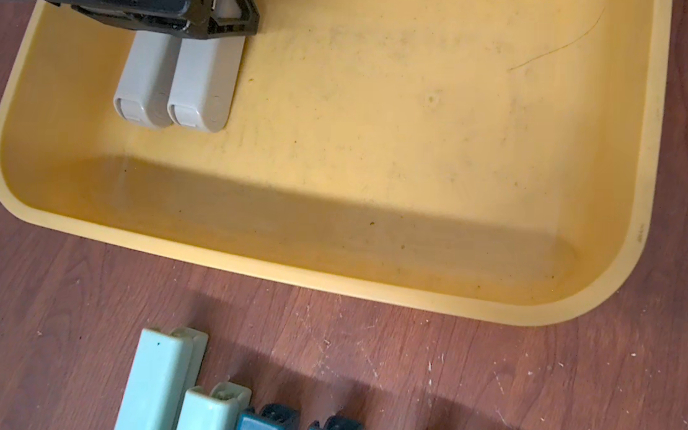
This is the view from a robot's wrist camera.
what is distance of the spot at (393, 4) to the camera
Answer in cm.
29.4 centimetres.
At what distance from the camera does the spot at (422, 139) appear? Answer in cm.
26.5 centimetres.
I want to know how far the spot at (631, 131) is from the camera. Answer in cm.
17.6 centimetres.
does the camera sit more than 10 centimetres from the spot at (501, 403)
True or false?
True.
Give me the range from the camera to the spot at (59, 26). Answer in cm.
29.3 centimetres.
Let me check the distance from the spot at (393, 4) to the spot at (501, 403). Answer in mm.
252 millimetres.
